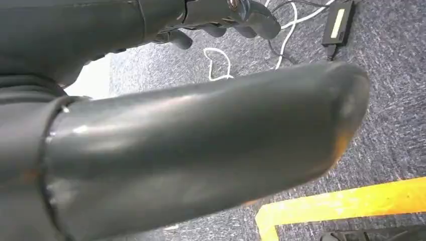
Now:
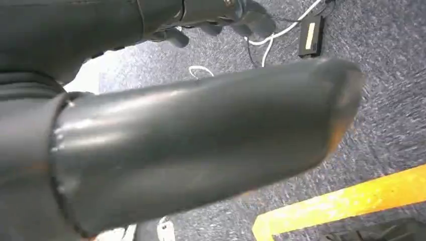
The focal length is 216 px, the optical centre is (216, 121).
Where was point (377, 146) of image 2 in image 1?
[397, 148]
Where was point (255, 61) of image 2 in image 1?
[274, 46]
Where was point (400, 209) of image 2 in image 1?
[413, 216]
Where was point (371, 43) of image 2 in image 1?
[407, 36]
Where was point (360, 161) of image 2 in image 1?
[377, 162]
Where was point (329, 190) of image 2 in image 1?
[339, 188]
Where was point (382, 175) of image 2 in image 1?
[399, 179]
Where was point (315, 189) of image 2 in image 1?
[324, 185]
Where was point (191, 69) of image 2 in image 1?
[205, 51]
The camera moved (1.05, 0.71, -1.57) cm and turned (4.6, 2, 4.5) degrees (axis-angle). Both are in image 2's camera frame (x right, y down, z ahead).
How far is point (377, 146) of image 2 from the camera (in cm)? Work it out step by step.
Match in image 1: (397, 148)
Lens distortion: small
Without the rotation = (397, 148) rotated by (-4.6, -2, -4.5) degrees = (389, 151)
Shift in x = 389 - 377 = 12 px
Pixels from centre = 389 - 216 = 173 px
Depth = (focal length * move right - pixels from centre * move ahead) / shift = (216 * 1.05 - 173 * (-1.57)) / 12 = (226.8 - (-271.61)) / 12 = 498.41 / 12 = 41.5 cm
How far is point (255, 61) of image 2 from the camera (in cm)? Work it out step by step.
Match in image 1: (274, 46)
Lens distortion: small
Without the rotation = (274, 46) rotated by (-4.6, -2, -4.5) degrees = (259, 62)
Shift in x = 259 - 255 = 4 px, too small to triangulate
Depth by eye ≈ 65.1 cm
